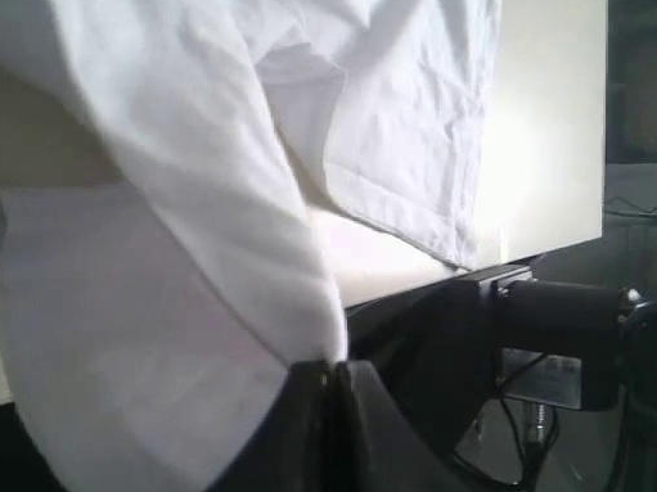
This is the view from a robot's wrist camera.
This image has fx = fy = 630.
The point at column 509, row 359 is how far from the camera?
~19.6 inches.

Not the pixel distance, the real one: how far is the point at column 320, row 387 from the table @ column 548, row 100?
~25.0 inches.

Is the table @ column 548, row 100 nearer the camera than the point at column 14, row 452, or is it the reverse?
The point at column 14, row 452.

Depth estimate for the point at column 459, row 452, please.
~19.5 inches.

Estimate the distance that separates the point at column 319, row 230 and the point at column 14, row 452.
~7.3 inches.

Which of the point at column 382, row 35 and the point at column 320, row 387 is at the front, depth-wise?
The point at column 320, row 387.

